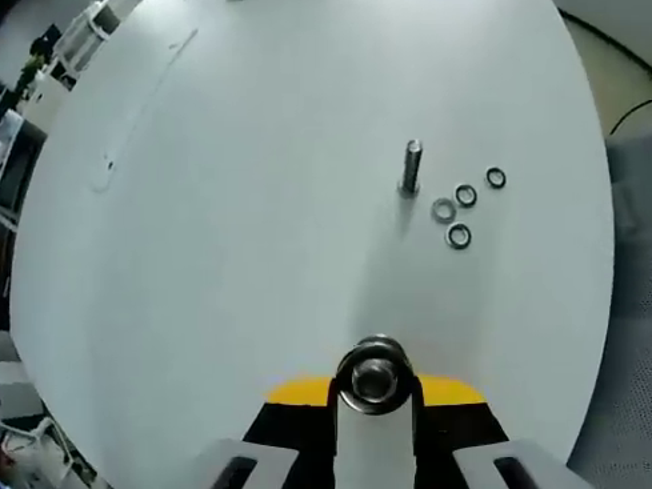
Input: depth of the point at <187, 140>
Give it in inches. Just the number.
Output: 10.6
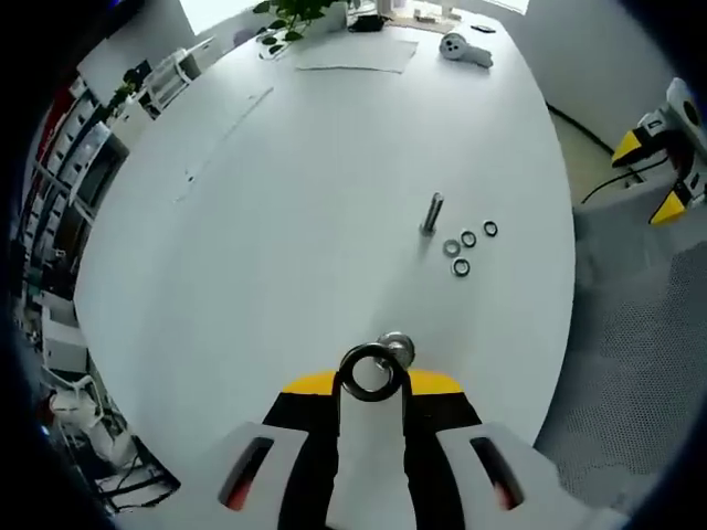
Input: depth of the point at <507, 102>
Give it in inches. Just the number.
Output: 12.2
